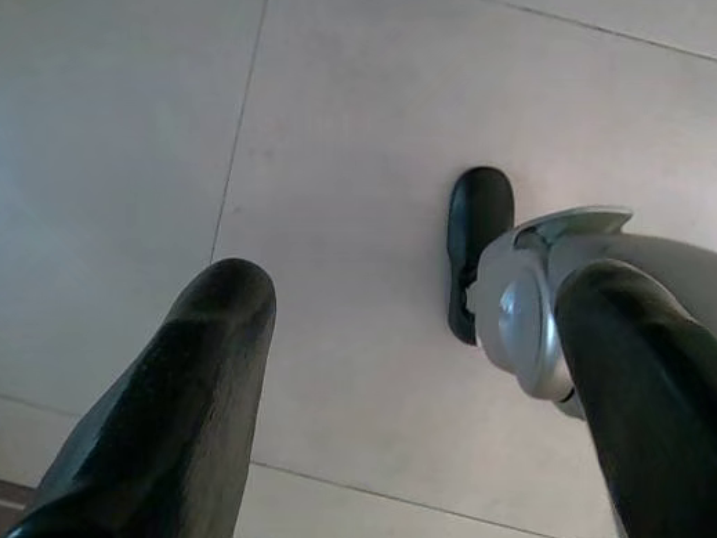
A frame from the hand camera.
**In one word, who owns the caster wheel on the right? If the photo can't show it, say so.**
Unknown

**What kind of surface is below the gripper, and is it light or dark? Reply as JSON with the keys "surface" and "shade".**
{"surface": "floor", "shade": "light"}

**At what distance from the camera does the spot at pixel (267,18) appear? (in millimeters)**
576mm

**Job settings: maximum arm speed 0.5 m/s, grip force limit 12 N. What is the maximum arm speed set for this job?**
0.5 m/s

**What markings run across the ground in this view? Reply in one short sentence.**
Thin, dark, straight lines divide it into large panels.

